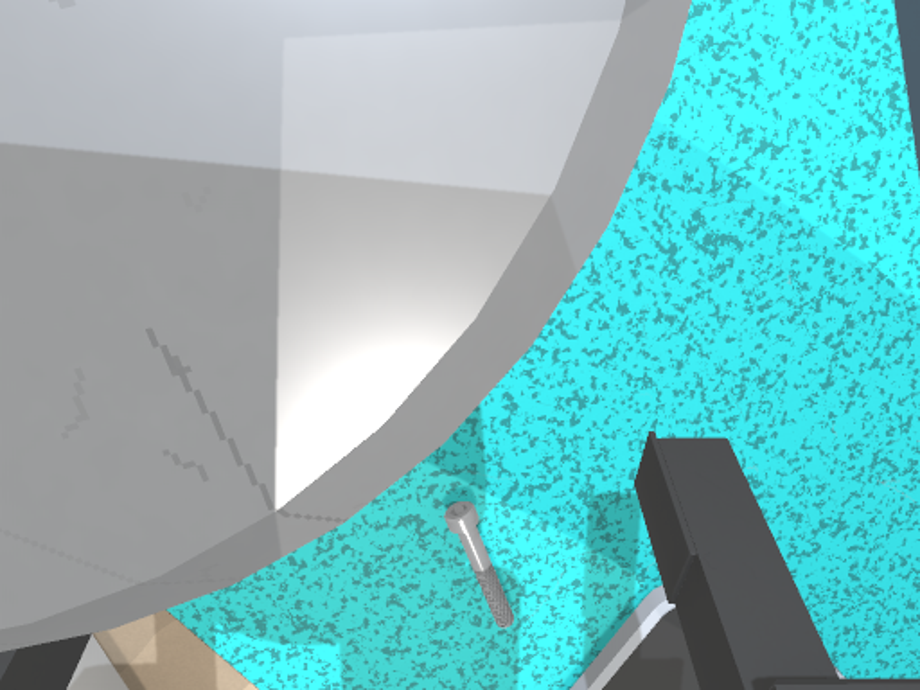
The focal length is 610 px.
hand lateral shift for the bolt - Right by 16 mm.
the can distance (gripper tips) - 92 mm.
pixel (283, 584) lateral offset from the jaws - Left by 33 mm.
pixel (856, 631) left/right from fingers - Right by 126 mm.
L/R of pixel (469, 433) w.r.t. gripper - Right.
